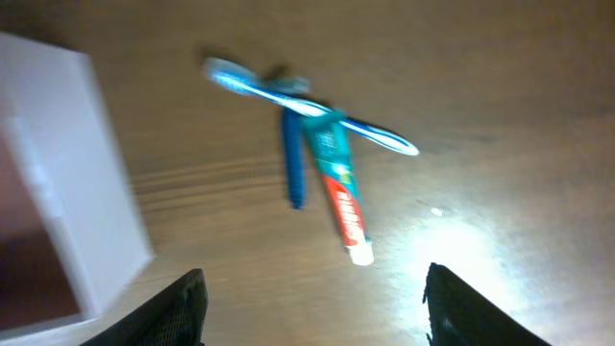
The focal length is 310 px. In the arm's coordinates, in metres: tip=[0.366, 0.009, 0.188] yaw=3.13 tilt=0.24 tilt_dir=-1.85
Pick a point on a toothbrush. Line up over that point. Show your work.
Toothbrush: pixel (229, 75)
Going straight down, the gripper lands at: (292, 169)
Offset right in the image ≈ -0.051 m
Offset up in the image ≈ 0.081 m
Image right, in the arm's axes = (cos(yaw), sin(yaw)) = (cos(3.13), sin(3.13)) = (-1.000, 0.012)
Image up, in the arm's axes = (-sin(yaw), cos(yaw)) = (-0.012, -1.000)
Move = offset right × image right + offset up × image up = -0.051 × (-1.000, 0.012) + 0.081 × (-0.012, -1.000) = (0.050, -0.082) m
Target = tip + move = (0.366, 0.009) + (0.050, -0.082) = (0.416, -0.073) m
Distance to move = √(0.050² + (-0.082)²) = 0.096 m
Lined up already (within 0.02 m)? 0.096 ≥ 0.02, so no
